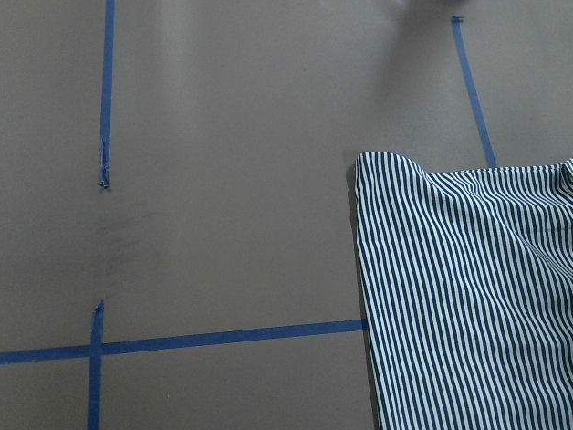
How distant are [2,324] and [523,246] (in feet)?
1.581

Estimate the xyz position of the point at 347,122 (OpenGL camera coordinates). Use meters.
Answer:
(0.065, 0.098, -0.453)

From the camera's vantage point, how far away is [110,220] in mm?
400

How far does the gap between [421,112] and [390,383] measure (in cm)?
28.2

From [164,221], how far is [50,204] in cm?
10.8

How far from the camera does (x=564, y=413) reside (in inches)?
14.48

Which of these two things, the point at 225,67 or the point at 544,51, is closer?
the point at 225,67

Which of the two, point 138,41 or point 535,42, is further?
point 535,42

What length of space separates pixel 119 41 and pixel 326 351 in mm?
390

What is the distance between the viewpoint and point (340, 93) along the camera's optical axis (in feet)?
1.524

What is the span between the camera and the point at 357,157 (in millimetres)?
438

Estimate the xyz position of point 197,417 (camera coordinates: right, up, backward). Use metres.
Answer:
(-0.074, -0.168, -0.351)

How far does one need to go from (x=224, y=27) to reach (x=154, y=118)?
137mm

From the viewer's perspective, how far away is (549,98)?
19.01 inches

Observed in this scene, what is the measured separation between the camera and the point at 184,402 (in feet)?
1.160

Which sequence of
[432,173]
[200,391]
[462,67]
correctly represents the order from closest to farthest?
[200,391]
[432,173]
[462,67]

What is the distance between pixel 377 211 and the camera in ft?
1.377

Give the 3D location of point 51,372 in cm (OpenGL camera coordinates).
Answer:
(-19.7, -13.2, -35.3)

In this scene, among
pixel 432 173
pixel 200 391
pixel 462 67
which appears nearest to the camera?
pixel 200 391

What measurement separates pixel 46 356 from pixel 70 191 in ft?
0.495

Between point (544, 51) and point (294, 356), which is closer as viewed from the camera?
point (294, 356)

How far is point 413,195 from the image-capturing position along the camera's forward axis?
0.424 metres

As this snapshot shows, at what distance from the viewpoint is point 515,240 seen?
1.358ft
